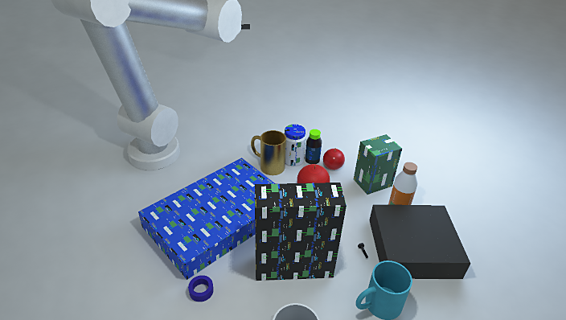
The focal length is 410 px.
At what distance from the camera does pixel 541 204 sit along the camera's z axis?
1.065 metres

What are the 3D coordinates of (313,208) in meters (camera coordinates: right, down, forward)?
(0.055, 0.086, 0.735)

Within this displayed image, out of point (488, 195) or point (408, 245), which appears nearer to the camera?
point (408, 245)

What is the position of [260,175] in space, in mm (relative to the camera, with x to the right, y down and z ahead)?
(-58, 39, 1034)

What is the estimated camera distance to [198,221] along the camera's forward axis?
910 mm

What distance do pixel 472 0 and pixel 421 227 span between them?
193.7 cm

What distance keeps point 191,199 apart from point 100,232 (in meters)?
0.217

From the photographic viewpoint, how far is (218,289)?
2.761ft

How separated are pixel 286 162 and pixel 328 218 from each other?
0.408m

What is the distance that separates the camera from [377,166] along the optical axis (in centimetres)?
101.7

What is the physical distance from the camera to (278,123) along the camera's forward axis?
4.295ft

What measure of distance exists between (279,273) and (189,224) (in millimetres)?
223

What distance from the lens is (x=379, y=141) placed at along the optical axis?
1.034 m

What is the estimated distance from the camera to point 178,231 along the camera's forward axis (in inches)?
34.87

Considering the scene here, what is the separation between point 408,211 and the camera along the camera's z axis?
37.55 inches

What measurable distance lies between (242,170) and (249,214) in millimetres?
151

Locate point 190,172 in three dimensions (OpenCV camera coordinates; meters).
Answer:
(-0.251, 0.033, 1.114)

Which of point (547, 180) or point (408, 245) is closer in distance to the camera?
point (408, 245)

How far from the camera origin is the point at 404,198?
0.961m

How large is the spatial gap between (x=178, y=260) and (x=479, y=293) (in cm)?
61.9
